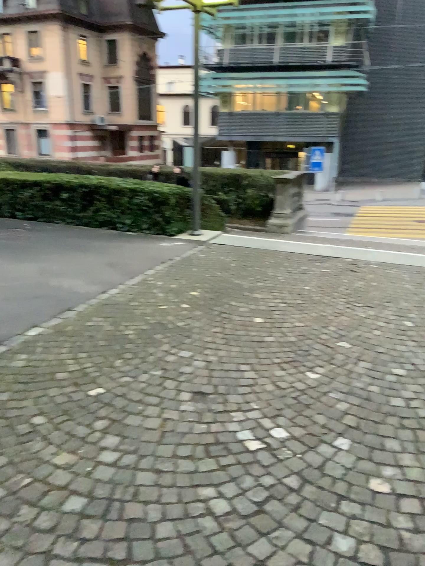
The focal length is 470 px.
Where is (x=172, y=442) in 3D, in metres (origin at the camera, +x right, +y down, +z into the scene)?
(-0.20, 0.85, 2.41)

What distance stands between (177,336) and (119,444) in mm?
1405

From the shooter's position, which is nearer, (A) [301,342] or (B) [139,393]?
(B) [139,393]

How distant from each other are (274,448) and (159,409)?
70 cm

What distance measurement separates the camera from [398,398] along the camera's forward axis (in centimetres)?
291

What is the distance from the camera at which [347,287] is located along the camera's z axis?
4988 millimetres

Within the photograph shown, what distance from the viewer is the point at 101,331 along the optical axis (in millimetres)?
3734

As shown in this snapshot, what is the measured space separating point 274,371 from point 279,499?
1204 millimetres

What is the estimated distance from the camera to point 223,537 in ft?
6.02

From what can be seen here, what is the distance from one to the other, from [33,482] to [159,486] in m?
0.56

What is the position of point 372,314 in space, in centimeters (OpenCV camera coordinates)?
(146, 34, 428)

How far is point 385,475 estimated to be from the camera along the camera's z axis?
2215 mm

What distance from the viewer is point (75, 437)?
241cm

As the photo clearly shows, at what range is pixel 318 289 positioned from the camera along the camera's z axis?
16.1 ft

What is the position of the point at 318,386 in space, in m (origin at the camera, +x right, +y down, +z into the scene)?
(0.68, 0.70, 3.00)

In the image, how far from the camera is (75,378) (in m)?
3.01

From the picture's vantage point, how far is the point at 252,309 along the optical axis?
4.32 m

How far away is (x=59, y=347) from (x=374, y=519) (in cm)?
238

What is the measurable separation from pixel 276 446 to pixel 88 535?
1.00 m
